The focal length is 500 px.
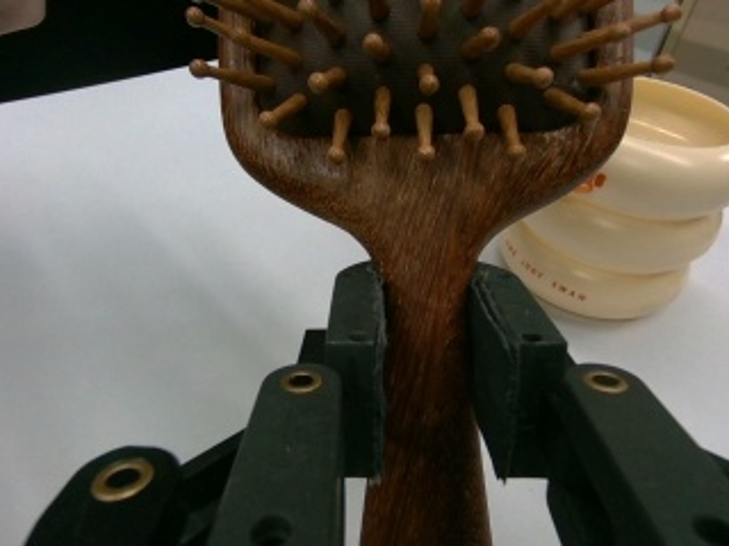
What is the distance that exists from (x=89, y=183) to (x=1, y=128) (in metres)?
0.115

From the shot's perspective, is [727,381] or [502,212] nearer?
[502,212]

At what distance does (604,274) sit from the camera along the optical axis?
0.782 feet

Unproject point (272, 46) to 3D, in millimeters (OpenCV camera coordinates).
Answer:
(-15, -36, 79)

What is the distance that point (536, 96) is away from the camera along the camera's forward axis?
7.7cm

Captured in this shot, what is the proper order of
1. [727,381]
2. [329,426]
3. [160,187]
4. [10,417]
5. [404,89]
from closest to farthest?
1. [329,426]
2. [404,89]
3. [10,417]
4. [727,381]
5. [160,187]

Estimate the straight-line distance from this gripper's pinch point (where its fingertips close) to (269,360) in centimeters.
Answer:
13.7

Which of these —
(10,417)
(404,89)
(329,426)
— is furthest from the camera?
(10,417)

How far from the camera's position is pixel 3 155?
351 millimetres

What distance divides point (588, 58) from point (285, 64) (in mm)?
49

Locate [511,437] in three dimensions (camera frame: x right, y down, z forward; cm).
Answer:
(2.1, 2.3, 6.9)

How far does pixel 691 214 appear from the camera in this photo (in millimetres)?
211

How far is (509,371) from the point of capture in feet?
0.220

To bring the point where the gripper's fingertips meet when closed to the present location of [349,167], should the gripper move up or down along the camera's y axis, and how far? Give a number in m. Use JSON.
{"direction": "up", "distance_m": 0.024}

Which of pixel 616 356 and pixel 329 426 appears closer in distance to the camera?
pixel 329 426

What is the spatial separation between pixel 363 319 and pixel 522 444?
0.029 metres

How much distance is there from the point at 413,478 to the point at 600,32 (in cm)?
7.9

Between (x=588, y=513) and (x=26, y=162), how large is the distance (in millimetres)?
401

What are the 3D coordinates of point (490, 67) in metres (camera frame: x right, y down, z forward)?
(0.020, -0.032, 0.076)

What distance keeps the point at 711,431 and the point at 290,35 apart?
23.9cm

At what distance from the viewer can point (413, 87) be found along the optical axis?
0.252 ft

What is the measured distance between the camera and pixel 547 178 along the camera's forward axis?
80mm

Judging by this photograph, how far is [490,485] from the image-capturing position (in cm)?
19.3

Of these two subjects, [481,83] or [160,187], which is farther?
[160,187]

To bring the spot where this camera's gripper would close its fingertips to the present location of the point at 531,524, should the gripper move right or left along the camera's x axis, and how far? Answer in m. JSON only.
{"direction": "right", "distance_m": 0.050}

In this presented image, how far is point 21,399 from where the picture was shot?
0.693 ft

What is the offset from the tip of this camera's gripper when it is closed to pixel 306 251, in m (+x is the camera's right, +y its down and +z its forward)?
(-0.046, -0.019, 0.180)
